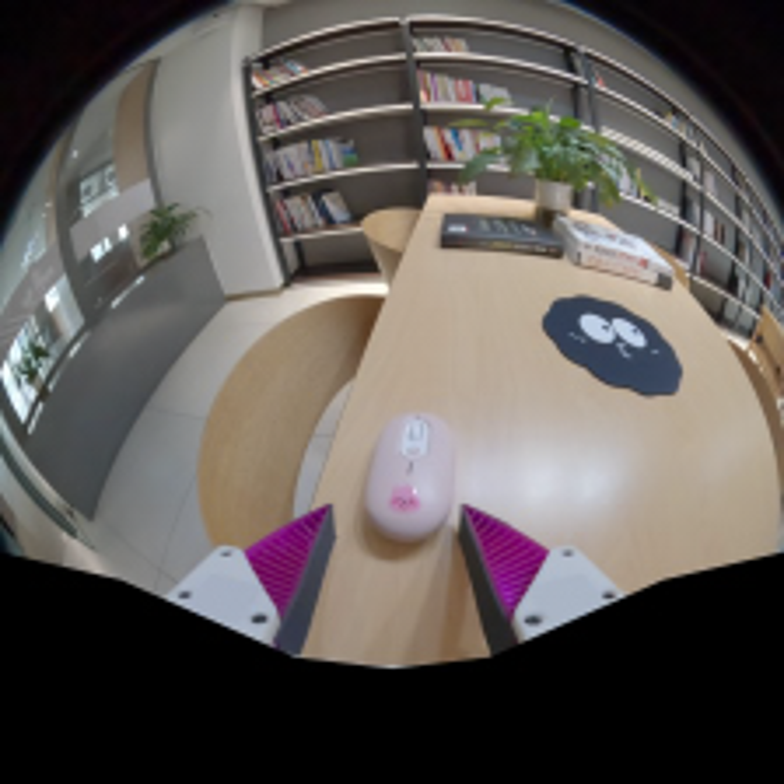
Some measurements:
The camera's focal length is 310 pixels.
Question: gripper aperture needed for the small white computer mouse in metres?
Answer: ~0.056m

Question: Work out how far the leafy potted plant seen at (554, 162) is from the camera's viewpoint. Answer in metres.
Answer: ~0.444m

